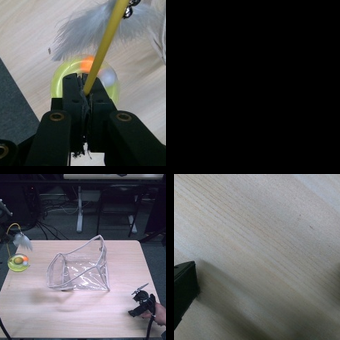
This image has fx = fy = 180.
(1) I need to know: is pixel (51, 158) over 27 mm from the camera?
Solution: yep
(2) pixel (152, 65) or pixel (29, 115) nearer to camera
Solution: pixel (152, 65)
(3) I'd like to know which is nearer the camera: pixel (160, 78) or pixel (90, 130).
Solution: pixel (90, 130)
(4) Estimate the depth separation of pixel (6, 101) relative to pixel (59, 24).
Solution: 687 mm
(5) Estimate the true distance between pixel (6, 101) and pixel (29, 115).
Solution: 176 mm
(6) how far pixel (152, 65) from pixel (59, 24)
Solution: 226 mm
